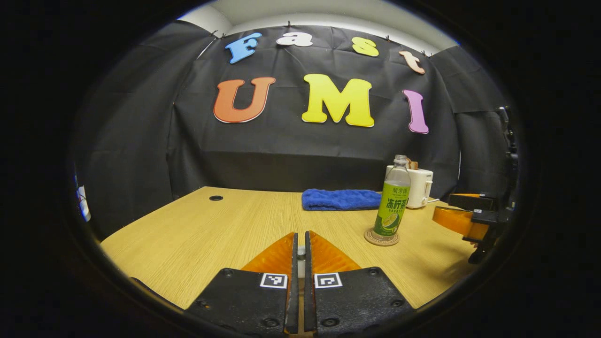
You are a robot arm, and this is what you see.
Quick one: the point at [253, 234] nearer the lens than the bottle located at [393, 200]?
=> No.
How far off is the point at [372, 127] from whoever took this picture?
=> 0.592 m.
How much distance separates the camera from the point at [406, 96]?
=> 0.556 m.
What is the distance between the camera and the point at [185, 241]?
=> 0.201 m.
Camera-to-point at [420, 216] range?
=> 0.348 m.
